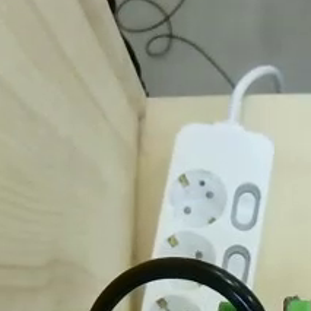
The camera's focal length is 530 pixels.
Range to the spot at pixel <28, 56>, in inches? Approximately 6.7 in.
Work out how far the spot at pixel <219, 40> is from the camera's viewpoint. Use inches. The camera is 55.5 in from the spot at pixel <219, 40>.
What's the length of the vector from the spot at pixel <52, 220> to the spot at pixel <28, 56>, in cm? They're about 6.4 cm apart.
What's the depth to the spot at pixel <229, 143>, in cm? Approximately 34.8 cm.
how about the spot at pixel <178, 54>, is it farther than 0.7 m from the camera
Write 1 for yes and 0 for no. 1
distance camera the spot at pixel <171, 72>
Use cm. The spot at pixel <171, 72> sits about 140.6 cm away.
